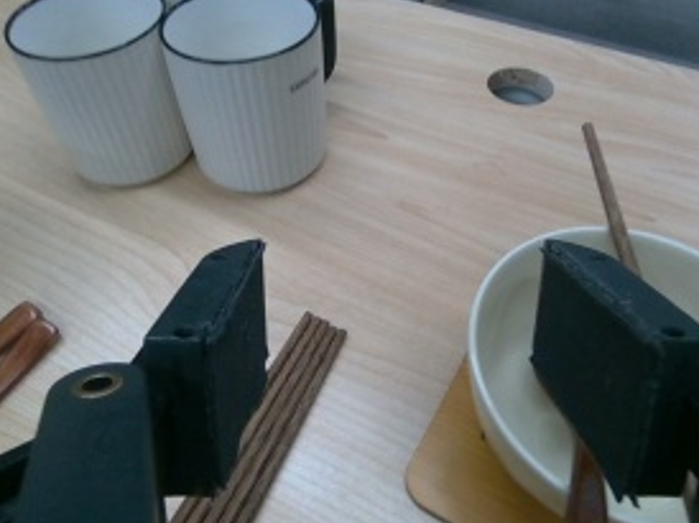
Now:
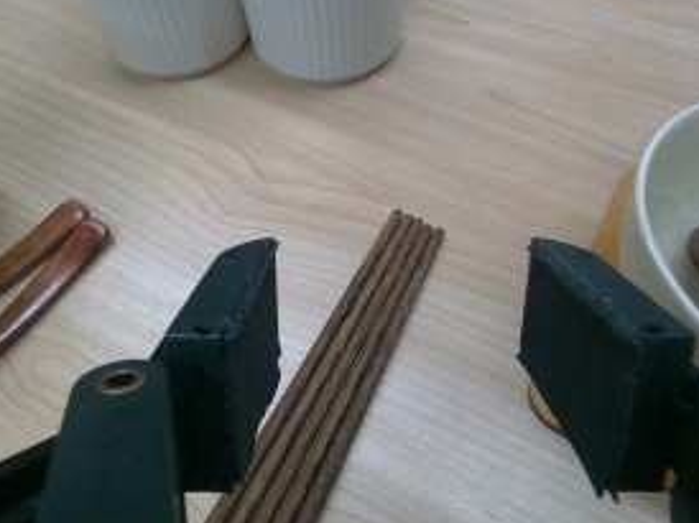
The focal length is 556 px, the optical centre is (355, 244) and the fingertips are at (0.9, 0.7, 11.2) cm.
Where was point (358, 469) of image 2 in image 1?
out of view
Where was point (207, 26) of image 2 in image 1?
[154, 145]
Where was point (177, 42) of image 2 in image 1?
[127, 158]
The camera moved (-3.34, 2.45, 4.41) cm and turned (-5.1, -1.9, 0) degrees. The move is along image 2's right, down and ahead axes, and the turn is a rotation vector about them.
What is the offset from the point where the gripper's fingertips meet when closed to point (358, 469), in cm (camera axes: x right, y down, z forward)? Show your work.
In image 1: out of view, so can't triangulate
Depth by eye: about 18.7 cm
Right of the camera = (x - centre x) * depth / focal length = (358 - 355) * 18.7 / 556 = 0.1 cm
Down from the camera = (y - centre y) * depth / focal length = (469 - 244) * 18.7 / 556 = 7.6 cm
Offset = (right, down, depth) - fingertips = (0.1, 7.6, 18.7) - (0.9, 0.7, 11.2) = (-0.8, 6.9, 7.5) cm
Is that point where the fingertips would close? no
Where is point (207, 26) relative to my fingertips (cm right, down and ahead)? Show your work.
In image 1: (154, 145)
Lens distortion: small
Without the rotation = (154, 145) rotated by (5.1, 1.9, 0) degrees = (171, 94)
Parallax in y = 94 - 26 = 68 px
Pixels from centre = 94 - 244 = -150 px
Depth = (focal length * move down - pixels from centre * move ahead) / parallax = (556 * 2.45 - (-150) * 4.41) / 68 = (1362.2 - (-661.5)) / 68 = 2023.7 / 68 = 29.8 cm
Right of the camera = (x - centre x) * depth / focal length = (207 - 355) * 29.8 / 556 = -7.9 cm
Down from the camera = (y - centre y) * depth / focal length = (26 - 244) * 29.8 / 556 = -11.7 cm
Offset = (right, down, depth) - fingertips = (-7.9, -11.7, 29.8) - (0.9, 0.7, 11.2) = (-8.8, -12.4, 18.6) cm
Is that point where the fingertips would close? no
